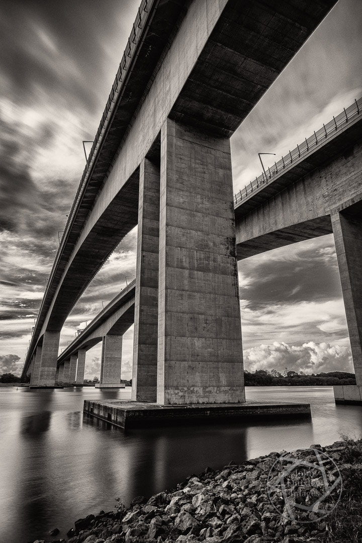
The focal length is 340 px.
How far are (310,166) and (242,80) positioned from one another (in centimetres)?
1137

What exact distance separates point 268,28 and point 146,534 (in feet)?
52.1

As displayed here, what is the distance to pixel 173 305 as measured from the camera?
1406 cm

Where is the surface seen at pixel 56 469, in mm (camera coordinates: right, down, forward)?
(-2276, 3619, 6246)

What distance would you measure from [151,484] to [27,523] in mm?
1914

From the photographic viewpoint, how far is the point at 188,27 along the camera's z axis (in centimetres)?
1515

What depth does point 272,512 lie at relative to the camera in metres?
3.47

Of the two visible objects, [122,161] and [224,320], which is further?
[122,161]

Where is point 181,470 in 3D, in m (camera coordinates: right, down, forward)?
(0.00, 3.47, 5.95)

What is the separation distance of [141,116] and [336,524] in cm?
2189

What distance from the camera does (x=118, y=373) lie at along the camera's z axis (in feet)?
235

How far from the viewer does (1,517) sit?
4.02 meters

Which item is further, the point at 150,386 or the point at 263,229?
the point at 263,229

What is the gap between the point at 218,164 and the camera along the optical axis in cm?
1727

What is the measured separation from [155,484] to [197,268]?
10.4 m

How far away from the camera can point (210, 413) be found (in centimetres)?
1244

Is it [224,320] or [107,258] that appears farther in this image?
[107,258]

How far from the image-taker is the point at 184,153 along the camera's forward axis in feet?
54.0

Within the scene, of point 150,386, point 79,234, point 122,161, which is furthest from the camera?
point 79,234

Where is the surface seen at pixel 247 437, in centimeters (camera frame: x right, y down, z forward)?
(178, 447, 921)

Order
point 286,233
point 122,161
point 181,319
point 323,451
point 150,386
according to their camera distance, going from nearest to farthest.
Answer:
point 323,451
point 181,319
point 150,386
point 122,161
point 286,233

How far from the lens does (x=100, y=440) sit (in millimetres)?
9312

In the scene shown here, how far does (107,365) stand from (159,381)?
60160 millimetres
